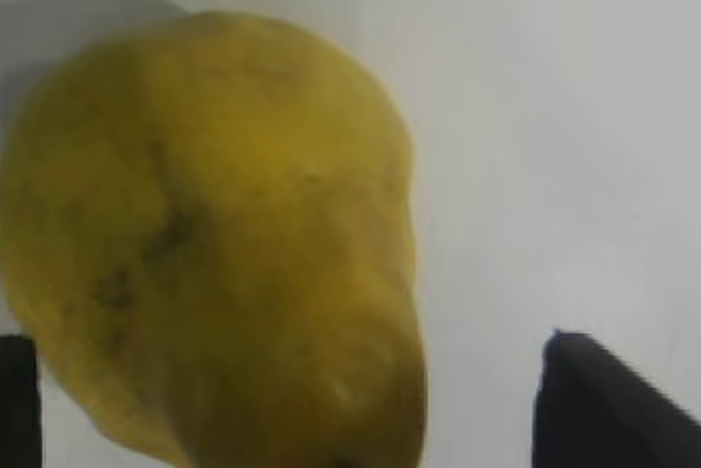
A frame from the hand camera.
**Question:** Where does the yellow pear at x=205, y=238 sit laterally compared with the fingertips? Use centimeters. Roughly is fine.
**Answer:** 1 centimeter to the left.

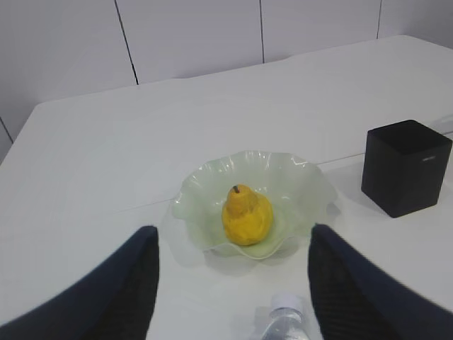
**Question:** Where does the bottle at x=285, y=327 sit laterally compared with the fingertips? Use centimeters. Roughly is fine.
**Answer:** 5 centimeters to the right.

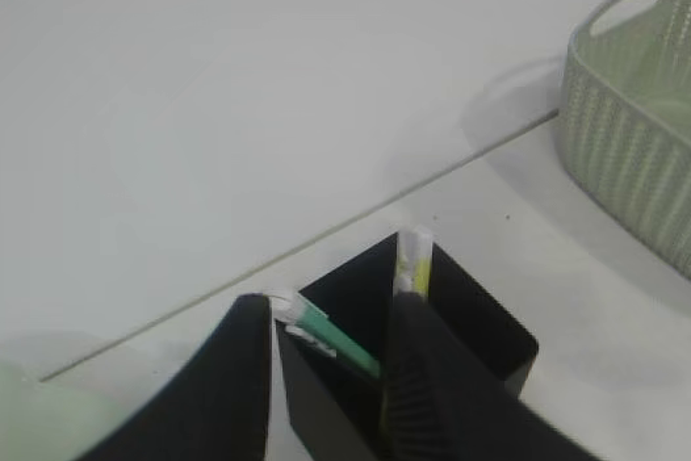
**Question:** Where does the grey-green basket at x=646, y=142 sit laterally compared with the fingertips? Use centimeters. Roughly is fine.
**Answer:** 17 centimeters to the right.

